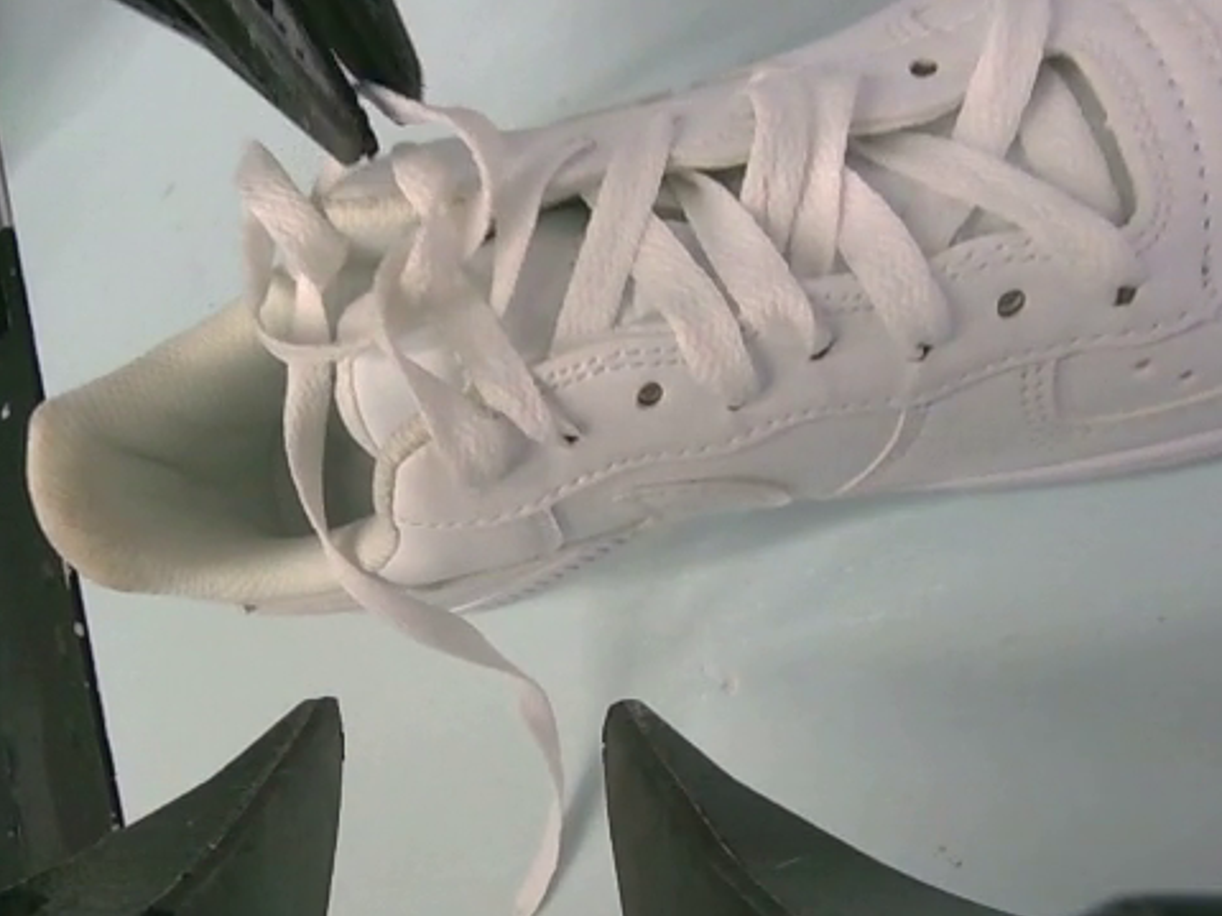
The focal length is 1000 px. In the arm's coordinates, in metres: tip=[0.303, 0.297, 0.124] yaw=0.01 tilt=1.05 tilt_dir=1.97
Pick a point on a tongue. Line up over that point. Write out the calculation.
Tongue: at (1065, 141)
Where the gripper would land: (728, 689)
Offset right in the image ~ 0.078 m
Offset up in the image ~ 0.080 m
Image right, in the arm's axes = (cos(yaw), sin(yaw)) = (cos(0.01), sin(0.01)) = (1.000, 0.010)
Image up, in the arm's axes = (-sin(yaw), cos(yaw)) = (-0.010, 1.000)
Move = offset right * image right + offset up * image up = 0.078 * (1.000, 0.010) + 0.080 * (-0.010, 1.000) = (0.077, 0.081) m
Goal = tip + move = (0.303, 0.297) + (0.077, 0.081) = (0.380, 0.378) m
Distance to move = sqrt(0.077**2 + 0.081**2) = 0.112 m
Lined up before the move (within 0.02 m)? 0.112 >= 0.02, so no
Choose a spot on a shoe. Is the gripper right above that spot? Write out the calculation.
Shoe: at (963, 243)
Where the gripper would land: (728, 689)
Offset right in the image ~ 0.066 m
Offset up in the image ~ 0.065 m
Image right, in the arm's axes = (cos(yaw), sin(yaw)) = (cos(0.01), sin(0.01)) = (1.000, 0.010)
Image up, in the arm's axes = (-sin(yaw), cos(yaw)) = (-0.010, 1.000)
Move = offset right * image right + offset up * image up = 0.066 * (1.000, 0.010) + 0.065 * (-0.010, 1.000) = (0.065, 0.066) m
Goal = tip + move = (0.303, 0.297) + (0.065, 0.066) = (0.368, 0.363) m
Distance to move = sqrt(0.065**2 + 0.066**2) = 0.093 m
Lined up (within 0.02 m)? 0.093 >= 0.02, so no
